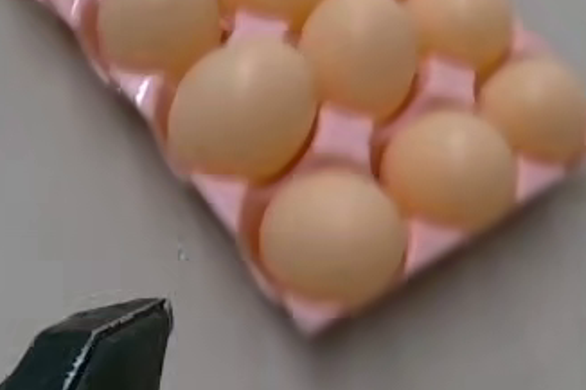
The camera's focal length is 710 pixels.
[INFO] the egg at (333,234) width: 0.040 m.
